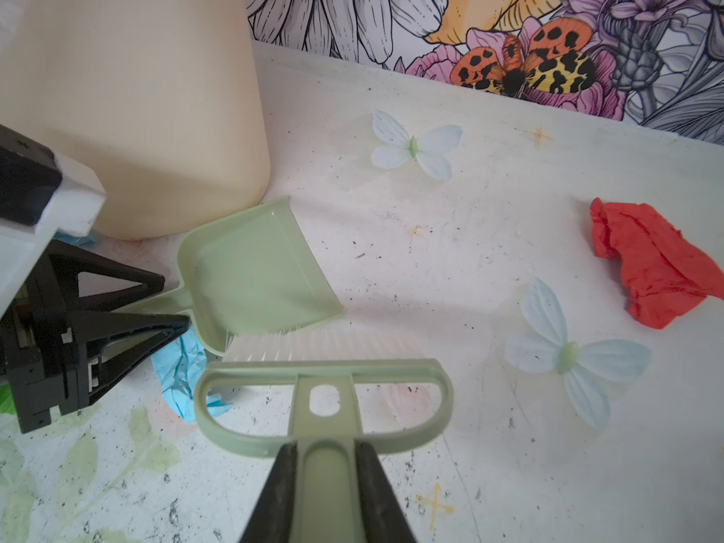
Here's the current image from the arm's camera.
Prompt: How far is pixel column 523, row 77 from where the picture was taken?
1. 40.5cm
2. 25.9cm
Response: 1

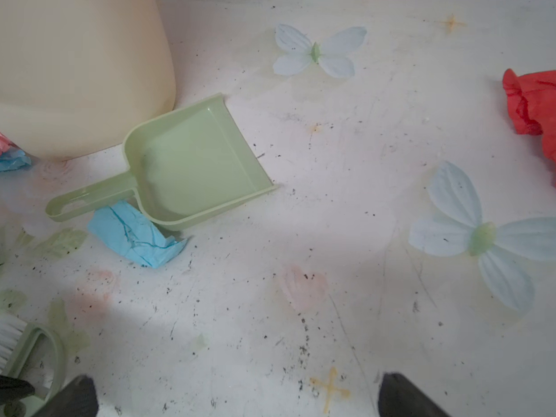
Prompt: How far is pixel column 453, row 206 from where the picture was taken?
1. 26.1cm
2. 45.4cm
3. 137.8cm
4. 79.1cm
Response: 1

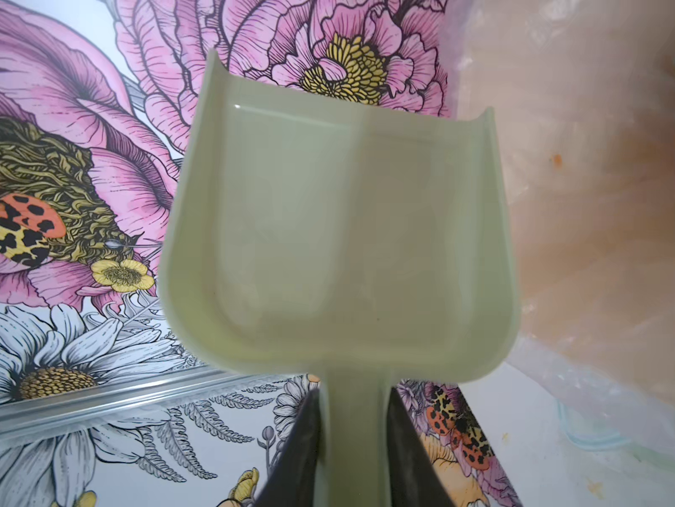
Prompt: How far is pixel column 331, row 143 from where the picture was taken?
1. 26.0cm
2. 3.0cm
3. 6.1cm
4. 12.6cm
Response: 4

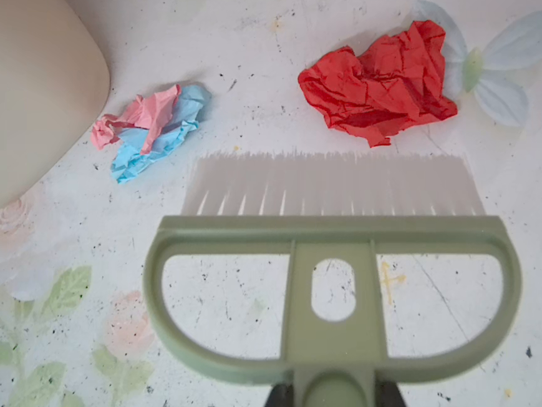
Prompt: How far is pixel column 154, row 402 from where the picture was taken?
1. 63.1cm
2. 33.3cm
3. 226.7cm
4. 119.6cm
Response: 2

